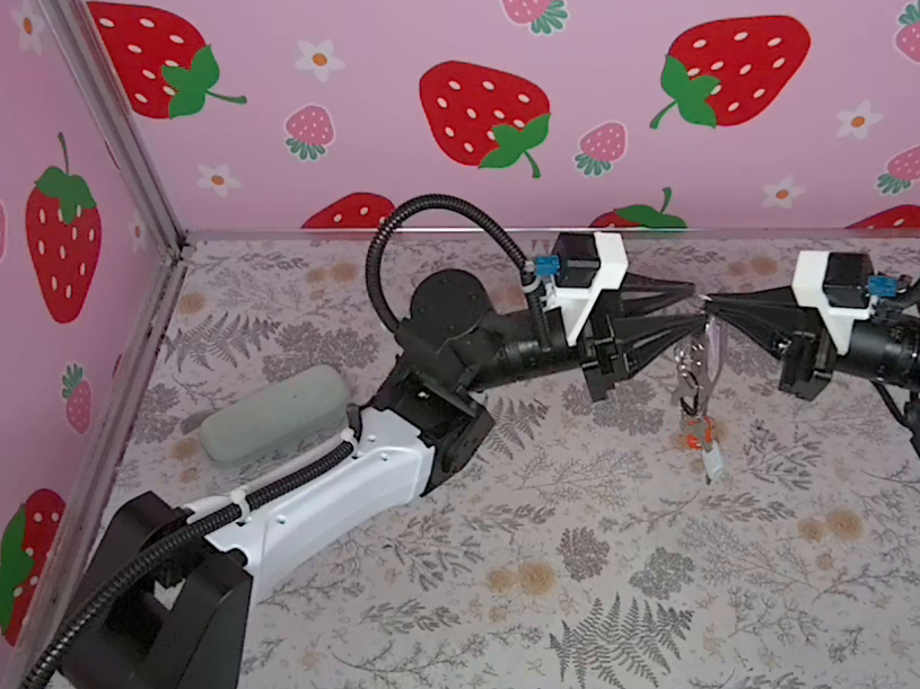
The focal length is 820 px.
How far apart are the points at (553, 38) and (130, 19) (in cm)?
52.2
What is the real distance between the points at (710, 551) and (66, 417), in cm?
78.7
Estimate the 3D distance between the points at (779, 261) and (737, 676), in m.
0.60
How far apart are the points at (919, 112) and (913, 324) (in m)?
0.62
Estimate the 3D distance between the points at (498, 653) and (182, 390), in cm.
52.9
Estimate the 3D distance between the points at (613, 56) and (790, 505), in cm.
59.9
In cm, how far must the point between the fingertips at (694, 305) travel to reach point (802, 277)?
10.8
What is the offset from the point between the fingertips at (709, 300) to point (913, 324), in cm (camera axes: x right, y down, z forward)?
14.2, 1.9, -5.0
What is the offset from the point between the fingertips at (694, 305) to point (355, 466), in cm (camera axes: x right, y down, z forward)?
-25.1, 11.0, -10.1
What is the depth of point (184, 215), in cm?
124.8
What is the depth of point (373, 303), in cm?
56.3
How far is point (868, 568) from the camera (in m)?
0.92
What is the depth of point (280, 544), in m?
0.50
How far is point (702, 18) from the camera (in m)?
1.02
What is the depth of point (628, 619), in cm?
87.9
